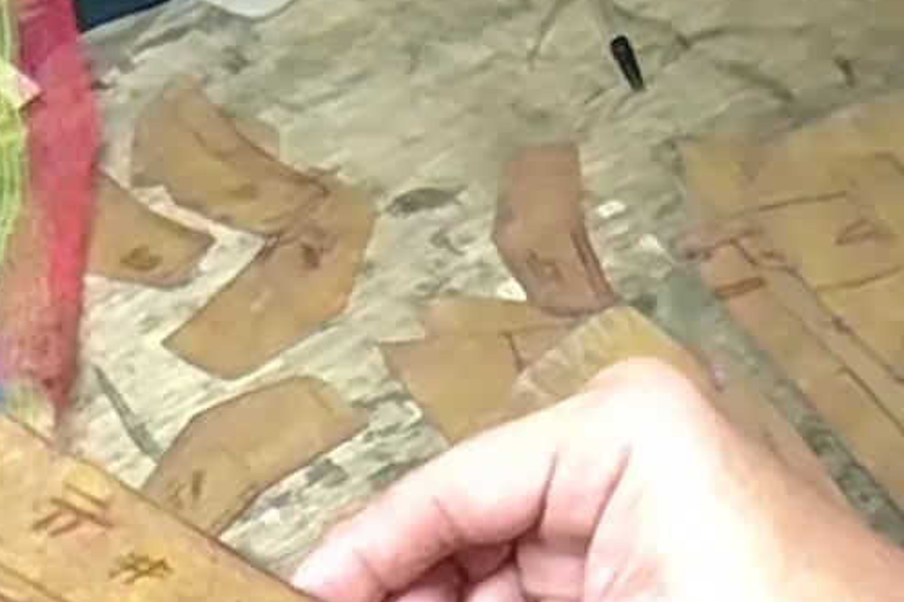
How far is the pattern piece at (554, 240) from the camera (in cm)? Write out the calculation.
Endpoints: (523, 147), (567, 316)
True span ≈ 6.3 cm
Apparent span = sqrt((567 - 523)^2 + (316 - 147)^2) = 175 px
Focal length ≈ 1420 px
Distance from the camera = focal length * true span / apparent span = 1420 * 6.3 / 175 = 51.1 cm
